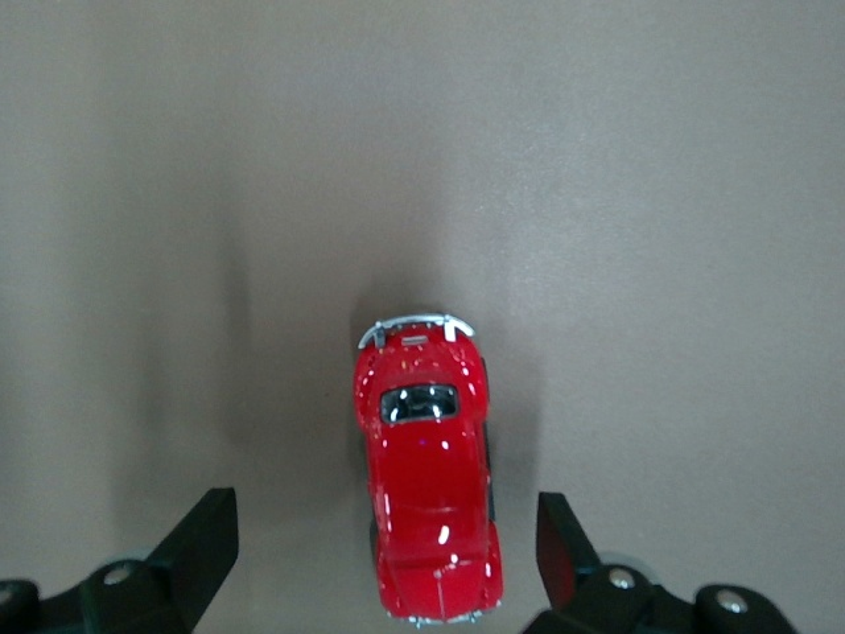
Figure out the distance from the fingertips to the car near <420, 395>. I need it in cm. The gap is 3.7 centimeters.
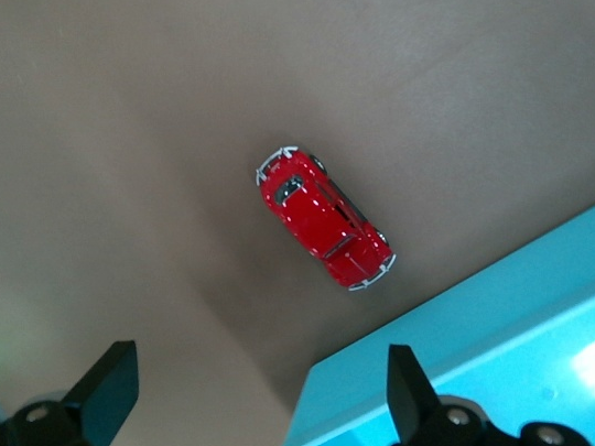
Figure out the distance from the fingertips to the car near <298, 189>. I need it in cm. The gap is 14.1 centimeters.
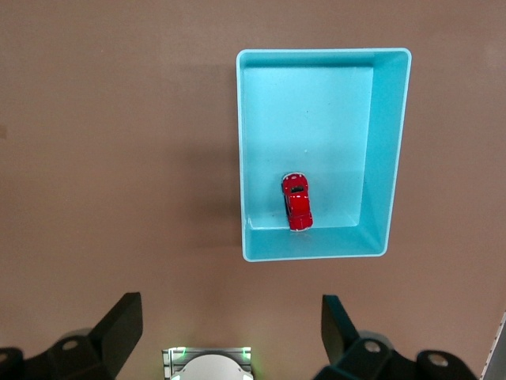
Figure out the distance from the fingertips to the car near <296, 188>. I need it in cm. The gap is 39.3 centimeters.
